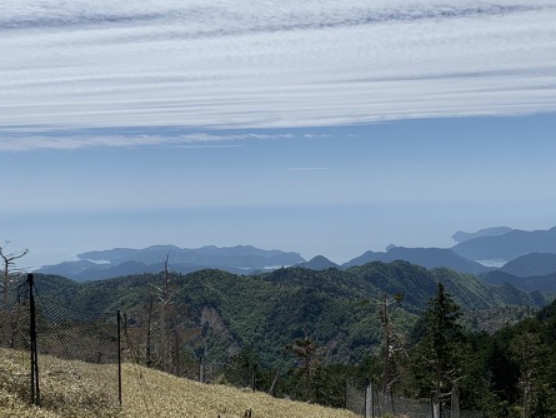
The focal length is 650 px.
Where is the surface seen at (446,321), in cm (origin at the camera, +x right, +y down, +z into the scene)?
(1151, 767, 4415)

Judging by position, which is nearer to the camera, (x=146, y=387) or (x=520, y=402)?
(x=146, y=387)

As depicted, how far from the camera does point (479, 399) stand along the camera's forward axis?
5617cm

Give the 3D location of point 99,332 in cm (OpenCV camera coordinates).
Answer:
(-501, 347, 1830)

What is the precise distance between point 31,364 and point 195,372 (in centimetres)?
3665

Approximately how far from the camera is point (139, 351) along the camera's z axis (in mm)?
45989

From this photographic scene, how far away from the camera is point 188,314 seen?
5298cm

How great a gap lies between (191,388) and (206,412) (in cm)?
611

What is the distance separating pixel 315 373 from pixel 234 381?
767 centimetres

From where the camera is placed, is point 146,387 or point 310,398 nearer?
point 146,387

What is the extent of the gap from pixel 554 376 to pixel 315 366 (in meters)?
23.7

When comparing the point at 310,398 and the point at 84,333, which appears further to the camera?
the point at 310,398

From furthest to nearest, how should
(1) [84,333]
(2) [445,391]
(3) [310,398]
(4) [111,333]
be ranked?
(2) [445,391] → (3) [310,398] → (4) [111,333] → (1) [84,333]

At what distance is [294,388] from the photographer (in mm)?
60903

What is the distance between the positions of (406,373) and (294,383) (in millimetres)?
12520

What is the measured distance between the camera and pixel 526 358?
49421 mm

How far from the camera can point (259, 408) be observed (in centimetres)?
1963

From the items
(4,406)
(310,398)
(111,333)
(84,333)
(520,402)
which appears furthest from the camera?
(520,402)

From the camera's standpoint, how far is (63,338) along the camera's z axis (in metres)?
15.6

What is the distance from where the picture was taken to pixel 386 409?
86.4 feet

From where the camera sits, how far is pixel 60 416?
11.3m

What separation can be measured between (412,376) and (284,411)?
35228mm

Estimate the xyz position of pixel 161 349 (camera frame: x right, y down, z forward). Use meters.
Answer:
(-6.71, 8.17, 37.66)
